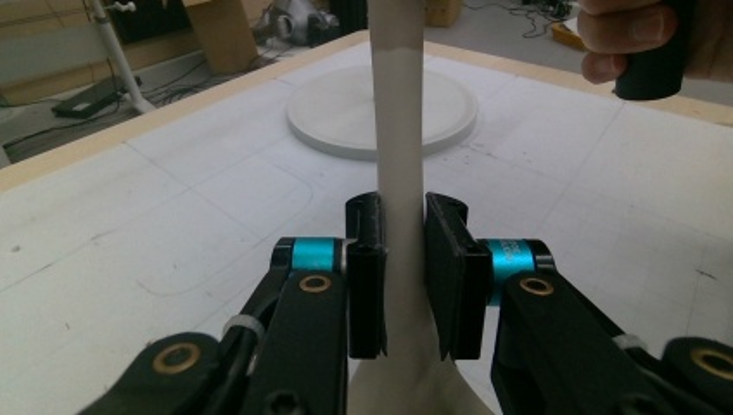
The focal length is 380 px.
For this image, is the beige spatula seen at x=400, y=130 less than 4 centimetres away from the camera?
No.

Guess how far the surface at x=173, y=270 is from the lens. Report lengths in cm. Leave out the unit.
25.4

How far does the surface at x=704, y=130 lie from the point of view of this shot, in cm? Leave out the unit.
37.4

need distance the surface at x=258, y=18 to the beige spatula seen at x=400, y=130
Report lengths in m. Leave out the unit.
2.955

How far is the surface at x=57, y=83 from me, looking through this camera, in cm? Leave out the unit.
207.9

